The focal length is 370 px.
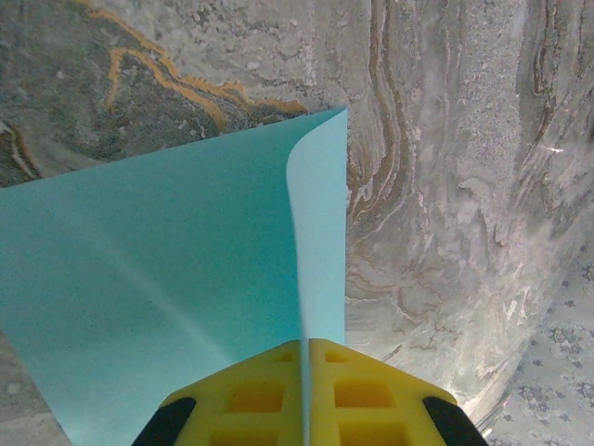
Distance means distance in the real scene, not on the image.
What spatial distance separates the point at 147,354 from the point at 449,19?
14.5cm

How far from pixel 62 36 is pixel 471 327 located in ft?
1.061

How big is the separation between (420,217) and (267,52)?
0.364ft

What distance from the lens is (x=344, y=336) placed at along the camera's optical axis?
16.6cm

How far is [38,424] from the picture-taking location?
86 millimetres

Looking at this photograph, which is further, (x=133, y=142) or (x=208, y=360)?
(x=208, y=360)

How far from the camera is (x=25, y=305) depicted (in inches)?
2.85

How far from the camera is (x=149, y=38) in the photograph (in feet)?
0.229

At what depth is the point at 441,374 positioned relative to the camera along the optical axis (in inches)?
11.74

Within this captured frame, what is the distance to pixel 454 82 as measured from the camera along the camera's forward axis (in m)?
0.145

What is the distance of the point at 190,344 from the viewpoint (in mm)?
103

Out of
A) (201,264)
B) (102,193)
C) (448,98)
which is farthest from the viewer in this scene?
(448,98)

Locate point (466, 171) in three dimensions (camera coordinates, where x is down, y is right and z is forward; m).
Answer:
(-0.026, 0.083, 0.183)

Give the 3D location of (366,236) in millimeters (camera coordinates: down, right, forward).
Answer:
(5, 26, 146)

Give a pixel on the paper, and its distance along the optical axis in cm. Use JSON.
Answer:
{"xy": [167, 269], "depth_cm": 8.9}

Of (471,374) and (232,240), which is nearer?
(232,240)

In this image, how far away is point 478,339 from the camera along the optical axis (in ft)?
1.095

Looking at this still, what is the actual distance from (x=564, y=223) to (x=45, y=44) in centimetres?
46.0
